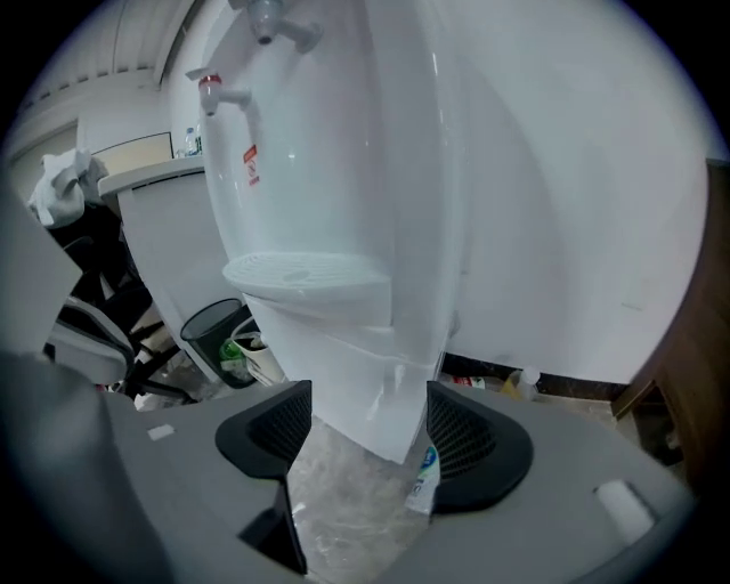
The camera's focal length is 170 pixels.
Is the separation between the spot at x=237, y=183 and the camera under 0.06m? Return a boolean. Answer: false
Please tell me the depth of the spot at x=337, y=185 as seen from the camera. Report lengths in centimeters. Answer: 10.4cm
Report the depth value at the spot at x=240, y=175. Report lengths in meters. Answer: 0.152m
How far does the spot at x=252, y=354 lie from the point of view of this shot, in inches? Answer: 14.4in
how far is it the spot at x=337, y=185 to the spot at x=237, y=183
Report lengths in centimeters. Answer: 16.2cm
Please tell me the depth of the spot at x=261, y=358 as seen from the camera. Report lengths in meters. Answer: 0.376m
